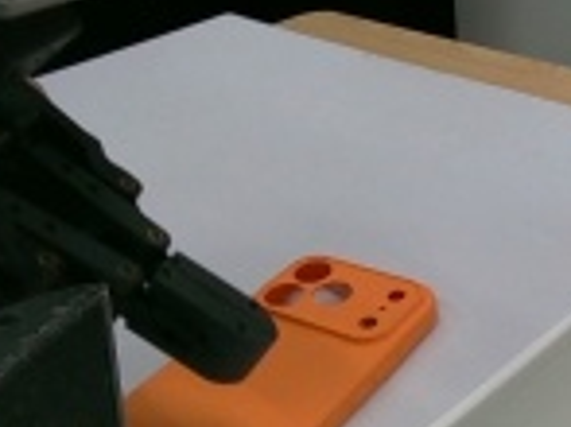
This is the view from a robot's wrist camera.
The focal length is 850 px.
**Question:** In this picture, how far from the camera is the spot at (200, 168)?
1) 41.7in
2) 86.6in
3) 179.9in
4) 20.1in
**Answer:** 4

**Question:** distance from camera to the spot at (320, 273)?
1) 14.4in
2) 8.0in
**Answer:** 1

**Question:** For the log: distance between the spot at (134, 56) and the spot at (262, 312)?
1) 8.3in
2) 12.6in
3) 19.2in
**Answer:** 3

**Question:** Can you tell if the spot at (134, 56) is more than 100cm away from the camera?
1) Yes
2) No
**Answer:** 2

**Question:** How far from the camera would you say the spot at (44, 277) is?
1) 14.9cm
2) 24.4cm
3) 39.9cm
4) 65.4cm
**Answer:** 2

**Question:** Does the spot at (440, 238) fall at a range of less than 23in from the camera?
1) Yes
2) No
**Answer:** 1

